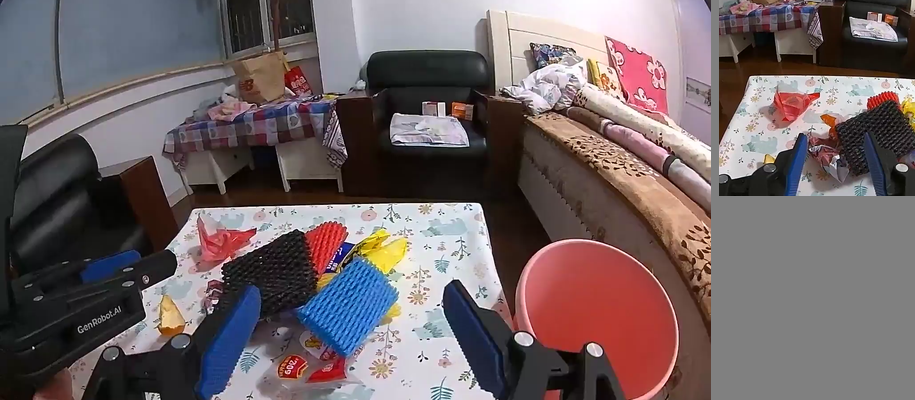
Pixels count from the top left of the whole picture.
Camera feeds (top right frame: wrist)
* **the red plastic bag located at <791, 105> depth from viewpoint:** 0.31 m.
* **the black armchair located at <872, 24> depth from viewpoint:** 1.25 m.
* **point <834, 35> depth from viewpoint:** 1.21 m.
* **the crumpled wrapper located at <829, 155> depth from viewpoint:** 0.20 m.
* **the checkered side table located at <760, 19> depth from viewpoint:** 1.25 m.
